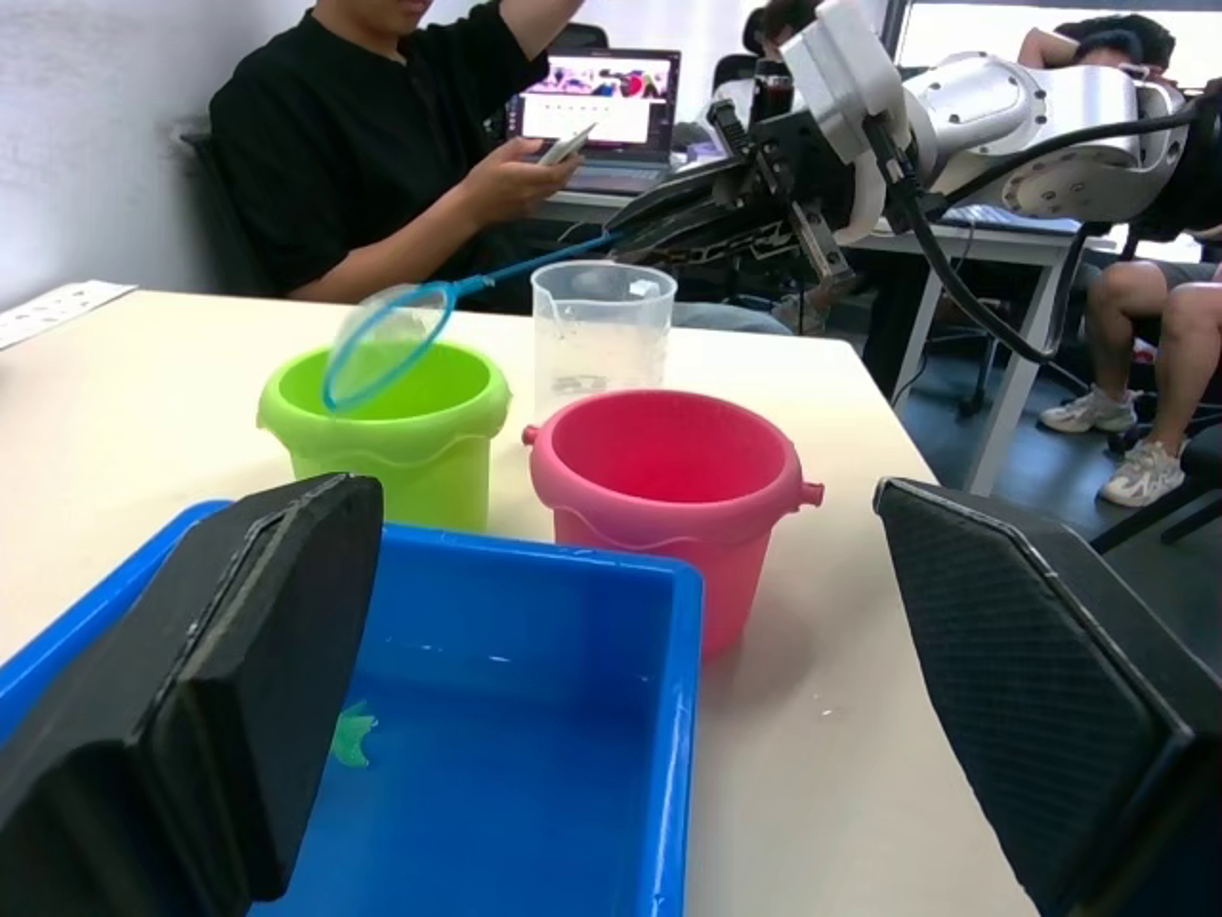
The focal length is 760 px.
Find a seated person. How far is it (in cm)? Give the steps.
Position in the image: (430, 153)
Opposite edges: (212, 151), (537, 151)
Apparent size = 537 - 212 = 325 px
Physical size ≈ 37.1 cm
Depth = focal length · physical size / apparent size = 760 · 37.1 / 325 = 86.8 cm
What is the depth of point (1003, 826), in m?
0.073
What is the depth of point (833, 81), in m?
0.256
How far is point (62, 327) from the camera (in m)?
0.643
